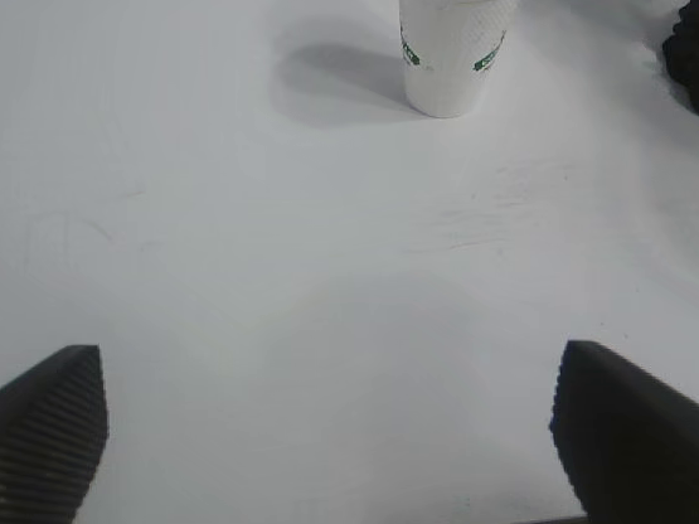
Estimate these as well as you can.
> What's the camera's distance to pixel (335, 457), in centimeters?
36.3 cm.
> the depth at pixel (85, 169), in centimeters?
46.0 cm.
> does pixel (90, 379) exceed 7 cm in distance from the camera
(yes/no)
Yes.
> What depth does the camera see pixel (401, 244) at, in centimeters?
42.8 cm.
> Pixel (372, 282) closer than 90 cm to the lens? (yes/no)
Yes.
